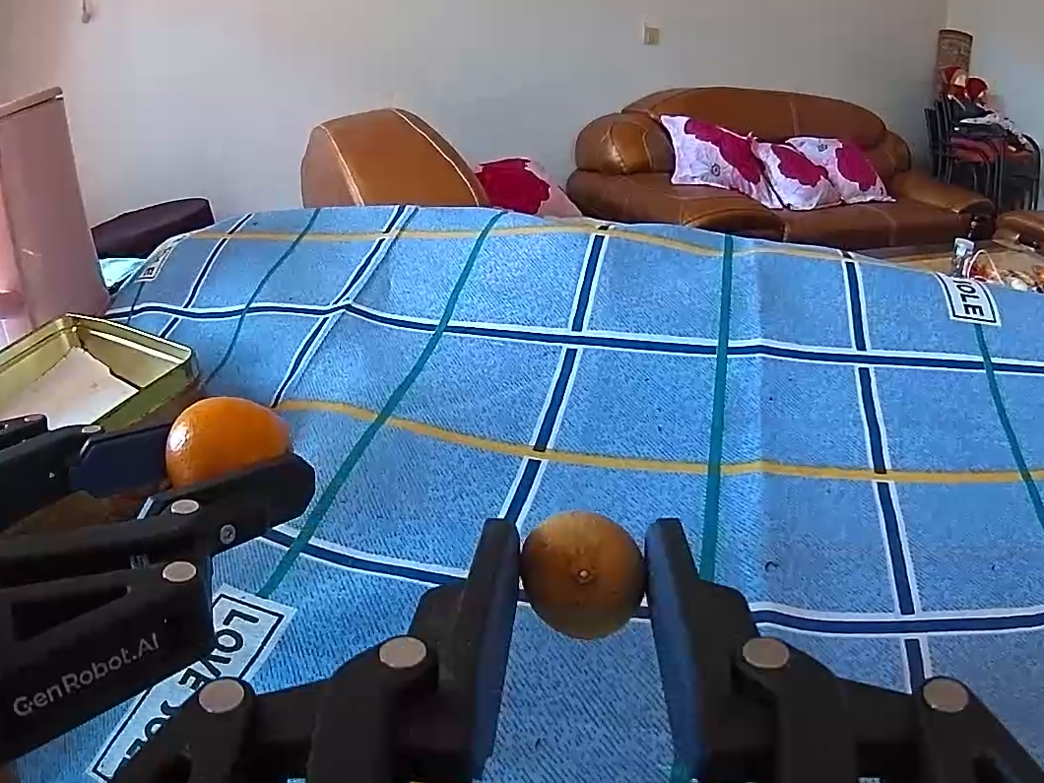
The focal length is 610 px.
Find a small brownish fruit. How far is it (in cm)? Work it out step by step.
Location: (582, 571)
Edges: (536, 527), (628, 619)
Size in the image = √((628 − 536)² + (619 − 527)²) = 130 px
Real size ≈ 2.6 cm
Depth = focal length × real size / size in the image = 610 × 2.6 / 130 = 12.2 cm
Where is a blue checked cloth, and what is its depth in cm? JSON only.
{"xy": [1025, 504], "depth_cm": 21.1}
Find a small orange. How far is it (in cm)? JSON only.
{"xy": [222, 433], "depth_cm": 14.8}
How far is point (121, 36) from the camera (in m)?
1.578
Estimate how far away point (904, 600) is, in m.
0.186
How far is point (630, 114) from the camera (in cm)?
246.6
